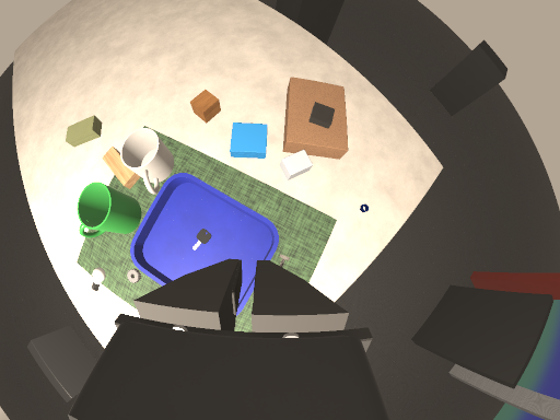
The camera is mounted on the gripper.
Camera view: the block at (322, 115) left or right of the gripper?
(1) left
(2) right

2

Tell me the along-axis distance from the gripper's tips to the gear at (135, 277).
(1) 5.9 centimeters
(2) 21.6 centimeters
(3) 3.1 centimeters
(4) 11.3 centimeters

2

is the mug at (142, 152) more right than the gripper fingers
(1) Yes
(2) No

2

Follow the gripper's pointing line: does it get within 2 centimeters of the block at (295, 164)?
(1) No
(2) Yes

1

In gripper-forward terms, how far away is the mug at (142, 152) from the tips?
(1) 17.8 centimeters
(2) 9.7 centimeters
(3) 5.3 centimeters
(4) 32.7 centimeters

4

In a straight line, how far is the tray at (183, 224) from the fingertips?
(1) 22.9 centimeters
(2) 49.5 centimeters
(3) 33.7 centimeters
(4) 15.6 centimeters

3

